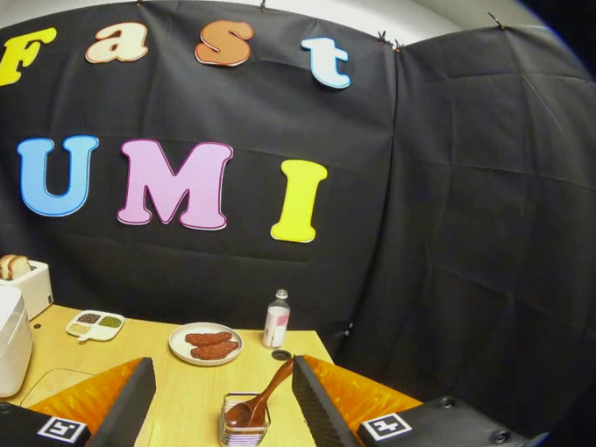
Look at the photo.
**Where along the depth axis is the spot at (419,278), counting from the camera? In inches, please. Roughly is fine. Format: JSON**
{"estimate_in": 36}

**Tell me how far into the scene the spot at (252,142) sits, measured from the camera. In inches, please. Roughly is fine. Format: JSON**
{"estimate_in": 34}

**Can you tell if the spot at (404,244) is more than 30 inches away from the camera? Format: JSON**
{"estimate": true}

